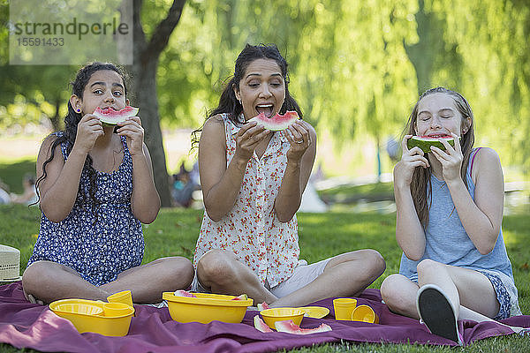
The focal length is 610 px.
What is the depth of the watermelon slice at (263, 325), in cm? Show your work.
Edge pixels: (255, 315), (272, 332)
Actual size ≈ 11.6 cm
Apparent size = √((272 - 255)² + (332 - 315)²) = 24 px
Distance = focal length · actual size / apparent size = 610 · 11.6 / 24 = 294.8 cm
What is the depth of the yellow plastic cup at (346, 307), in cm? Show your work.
Edge pixels: (332, 305), (356, 305)
Actual size ≈ 13.0 cm
Apparent size = 356 - 332 = 24 px
Distance = focal length · actual size / apparent size = 610 · 13.0 / 24 = 330.4 cm
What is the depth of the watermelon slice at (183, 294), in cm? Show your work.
Edge pixels: (173, 293), (195, 295)
Actual size ≈ 11.5 cm
Apparent size = √((195 - 173)² + (295 - 293)²) = 22 px
Distance = focal length · actual size / apparent size = 610 · 11.5 / 22 = 318.9 cm
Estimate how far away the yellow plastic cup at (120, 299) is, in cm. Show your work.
Edge pixels: (106, 298), (133, 303)
Actual size ≈ 13.7 cm
Apparent size = √((133 - 106)² + (303 - 298)²) = 27 px
Distance = focal length · actual size / apparent size = 610 · 13.7 / 27 = 309.5 cm
